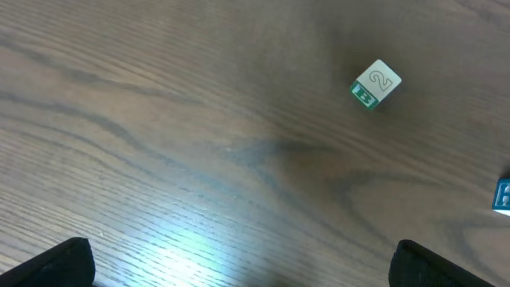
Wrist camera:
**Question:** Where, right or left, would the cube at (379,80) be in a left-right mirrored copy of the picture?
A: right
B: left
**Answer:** B

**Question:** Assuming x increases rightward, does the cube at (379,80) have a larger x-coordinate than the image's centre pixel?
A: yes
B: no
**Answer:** A

